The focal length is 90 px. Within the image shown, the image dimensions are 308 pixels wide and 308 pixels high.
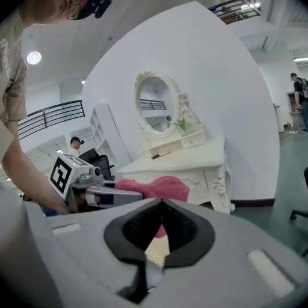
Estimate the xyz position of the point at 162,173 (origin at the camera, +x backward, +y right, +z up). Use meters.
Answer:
(-0.546, 0.049, -0.120)

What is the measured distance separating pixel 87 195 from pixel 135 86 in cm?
115.6

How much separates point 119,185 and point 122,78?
1.491 meters

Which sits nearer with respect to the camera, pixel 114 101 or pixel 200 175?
pixel 200 175

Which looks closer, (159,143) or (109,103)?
(159,143)

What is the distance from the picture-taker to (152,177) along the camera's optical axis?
2.111 ft

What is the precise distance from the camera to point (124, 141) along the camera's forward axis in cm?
163.5

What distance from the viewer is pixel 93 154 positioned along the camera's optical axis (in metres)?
1.253

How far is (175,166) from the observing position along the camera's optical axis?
43.7 cm

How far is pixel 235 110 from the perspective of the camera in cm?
46.4

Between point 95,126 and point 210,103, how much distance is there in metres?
2.164

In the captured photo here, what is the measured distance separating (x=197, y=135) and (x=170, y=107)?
15.65 inches

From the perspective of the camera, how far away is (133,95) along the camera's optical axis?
98.5cm

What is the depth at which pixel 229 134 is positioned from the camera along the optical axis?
1.811 ft

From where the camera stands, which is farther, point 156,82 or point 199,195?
point 156,82

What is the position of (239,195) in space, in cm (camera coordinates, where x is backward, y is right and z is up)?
(-62.5, 82.3, -42.3)

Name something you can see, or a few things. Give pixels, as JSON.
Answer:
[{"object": "cloth", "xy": [162, 187]}]

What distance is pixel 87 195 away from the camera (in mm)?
141
